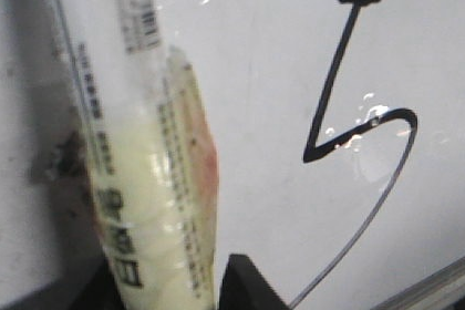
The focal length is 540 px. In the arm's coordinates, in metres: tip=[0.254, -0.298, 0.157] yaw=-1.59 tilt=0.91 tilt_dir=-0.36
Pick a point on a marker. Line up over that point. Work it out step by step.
Marker: at (142, 171)
Going straight down, the gripper lands at: (173, 292)
Gap right in the image ≈ -0.022 m
Gap up in the image ≈ 0.009 m
Image right, in the arm's axes = (cos(yaw), sin(yaw)) = (cos(-1.59), sin(-1.59)) = (-0.019, -1.000)
Image up, in the arm's axes = (-sin(yaw), cos(yaw)) = (1.000, -0.019)
Move = gap right × image right + gap up × image up = -0.022 × (-0.019, -1.000) + 0.009 × (1.000, -0.019) = (0.009, 0.022) m
New position = tip + move = (0.254, -0.298) + (0.009, 0.022) = (0.263, -0.276) m
Length of the move = √(0.009² + 0.022²) = 0.024 m
Lined up to begin with (within 0.02 m)? 0.024 ≥ 0.02, so no
